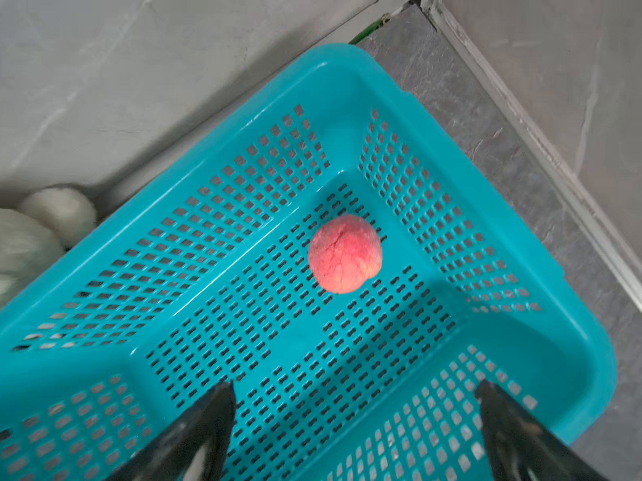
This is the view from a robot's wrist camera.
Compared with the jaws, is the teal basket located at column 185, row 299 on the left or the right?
Left, as far as I can tell.
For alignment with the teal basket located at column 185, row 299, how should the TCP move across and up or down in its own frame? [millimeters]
It's 167 mm to the left and 73 mm down in the gripper's frame.
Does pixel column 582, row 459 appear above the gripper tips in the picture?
No.
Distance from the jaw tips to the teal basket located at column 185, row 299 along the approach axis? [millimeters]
Roughly 141 mm ahead of the tips.
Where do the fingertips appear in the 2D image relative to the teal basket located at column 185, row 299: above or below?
In the 2D image, the fingertips are below the teal basket located at column 185, row 299.
